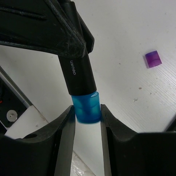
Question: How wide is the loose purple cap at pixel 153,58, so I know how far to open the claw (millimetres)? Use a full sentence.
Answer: A gripper closing on the loose purple cap at pixel 153,58 needs an opening of about 27 mm.

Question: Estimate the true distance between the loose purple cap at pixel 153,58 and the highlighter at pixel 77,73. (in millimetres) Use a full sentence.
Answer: Measured in 3D, the distance from the loose purple cap at pixel 153,58 to the highlighter at pixel 77,73 is 232 mm.

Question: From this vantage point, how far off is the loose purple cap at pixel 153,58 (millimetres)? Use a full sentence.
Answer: Looking through the camera, the loose purple cap at pixel 153,58 is about 300 mm away.

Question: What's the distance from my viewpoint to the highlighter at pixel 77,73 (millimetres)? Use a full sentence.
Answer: The image puts the highlighter at pixel 77,73 at a depth of 120 mm.

